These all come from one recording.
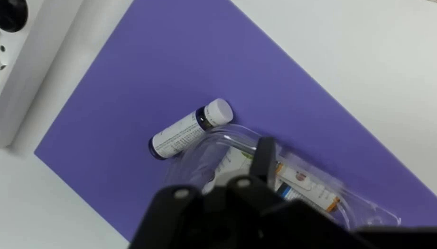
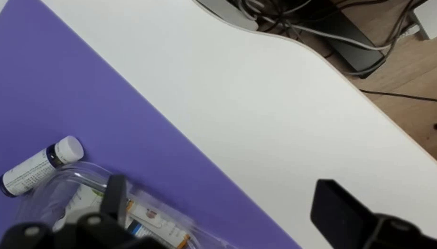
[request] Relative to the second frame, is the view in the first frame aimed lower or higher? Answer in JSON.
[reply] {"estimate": "lower"}
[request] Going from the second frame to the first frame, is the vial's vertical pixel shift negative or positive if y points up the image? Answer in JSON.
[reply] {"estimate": "positive"}
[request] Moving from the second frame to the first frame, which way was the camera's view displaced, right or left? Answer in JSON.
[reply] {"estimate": "left"}
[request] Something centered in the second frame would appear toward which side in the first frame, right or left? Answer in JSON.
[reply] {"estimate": "right"}
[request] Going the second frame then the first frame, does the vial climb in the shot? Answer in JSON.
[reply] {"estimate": "yes"}
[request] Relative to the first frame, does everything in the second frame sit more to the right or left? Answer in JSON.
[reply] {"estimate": "left"}
